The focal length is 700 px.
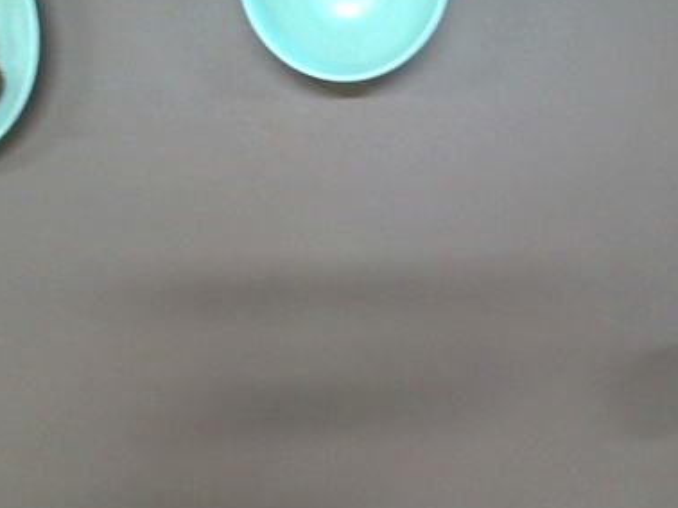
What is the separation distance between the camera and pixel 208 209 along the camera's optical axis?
0.53 meters

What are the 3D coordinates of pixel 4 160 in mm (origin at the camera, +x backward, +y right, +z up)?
(-529, -250, 69)

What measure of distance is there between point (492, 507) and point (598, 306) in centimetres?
19.0

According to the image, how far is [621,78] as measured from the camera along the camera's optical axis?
1.703 ft

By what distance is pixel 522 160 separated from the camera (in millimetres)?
528

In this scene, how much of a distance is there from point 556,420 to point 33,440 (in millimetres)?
432

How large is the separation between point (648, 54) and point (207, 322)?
1.259 feet

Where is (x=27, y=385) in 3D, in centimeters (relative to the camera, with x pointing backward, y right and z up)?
(-55.4, -25.2, -10.6)

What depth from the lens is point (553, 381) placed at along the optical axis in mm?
553

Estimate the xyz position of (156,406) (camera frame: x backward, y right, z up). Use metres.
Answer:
(-0.556, -0.148, -0.124)

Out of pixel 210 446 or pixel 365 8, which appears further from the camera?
pixel 210 446

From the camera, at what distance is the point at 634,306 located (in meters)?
0.54

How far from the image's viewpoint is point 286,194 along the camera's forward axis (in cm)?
53.2

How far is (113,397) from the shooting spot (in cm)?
55.5

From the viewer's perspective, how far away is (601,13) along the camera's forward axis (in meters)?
0.51

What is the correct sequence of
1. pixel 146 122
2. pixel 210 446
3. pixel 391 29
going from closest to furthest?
1. pixel 391 29
2. pixel 146 122
3. pixel 210 446

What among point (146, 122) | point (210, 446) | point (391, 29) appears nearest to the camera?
point (391, 29)

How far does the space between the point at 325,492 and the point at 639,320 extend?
0.954ft

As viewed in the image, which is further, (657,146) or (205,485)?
(205,485)

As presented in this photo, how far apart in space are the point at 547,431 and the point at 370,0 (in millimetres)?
358

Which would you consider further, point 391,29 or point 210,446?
point 210,446

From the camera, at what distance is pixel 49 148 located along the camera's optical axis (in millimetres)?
527

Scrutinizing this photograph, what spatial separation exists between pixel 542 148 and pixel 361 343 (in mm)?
202
